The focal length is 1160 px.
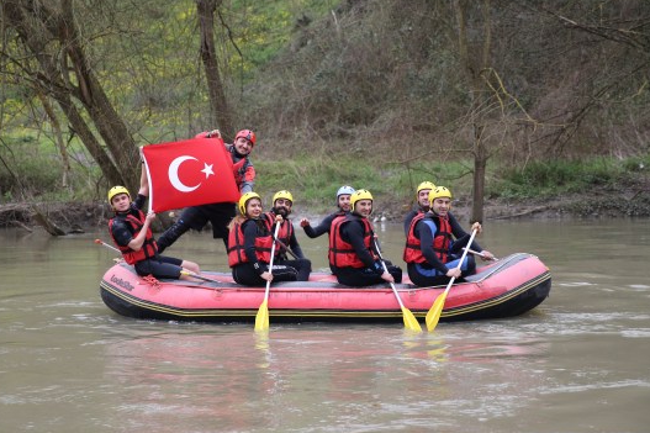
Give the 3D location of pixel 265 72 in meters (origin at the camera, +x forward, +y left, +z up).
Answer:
(27.02, 1.38, 3.37)

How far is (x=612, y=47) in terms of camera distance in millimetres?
17351

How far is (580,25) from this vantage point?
16.5 m

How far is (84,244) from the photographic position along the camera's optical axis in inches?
691

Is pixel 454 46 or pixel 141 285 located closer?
pixel 141 285

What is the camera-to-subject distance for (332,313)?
381 inches

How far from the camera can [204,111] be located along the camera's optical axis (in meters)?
17.6

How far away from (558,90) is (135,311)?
1031 cm

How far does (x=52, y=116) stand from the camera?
14.8 metres

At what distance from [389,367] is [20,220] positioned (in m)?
14.3

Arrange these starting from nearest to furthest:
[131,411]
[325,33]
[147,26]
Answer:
[131,411]
[147,26]
[325,33]

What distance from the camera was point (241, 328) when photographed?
31.9 ft

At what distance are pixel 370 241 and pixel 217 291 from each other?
1.38 metres

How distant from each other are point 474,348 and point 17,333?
3762 mm

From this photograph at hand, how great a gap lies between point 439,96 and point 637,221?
5736 mm

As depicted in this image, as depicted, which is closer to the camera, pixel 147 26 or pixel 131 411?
pixel 131 411

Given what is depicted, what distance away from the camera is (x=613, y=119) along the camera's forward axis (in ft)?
62.2

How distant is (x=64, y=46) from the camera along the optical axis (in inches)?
582

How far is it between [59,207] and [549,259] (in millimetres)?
9854

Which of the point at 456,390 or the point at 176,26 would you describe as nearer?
the point at 456,390

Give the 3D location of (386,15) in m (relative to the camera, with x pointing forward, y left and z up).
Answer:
(25.53, -1.36, 4.43)

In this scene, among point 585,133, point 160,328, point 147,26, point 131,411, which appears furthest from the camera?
point 585,133

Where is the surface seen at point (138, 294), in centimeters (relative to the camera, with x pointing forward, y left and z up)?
(1016, 163, -68)
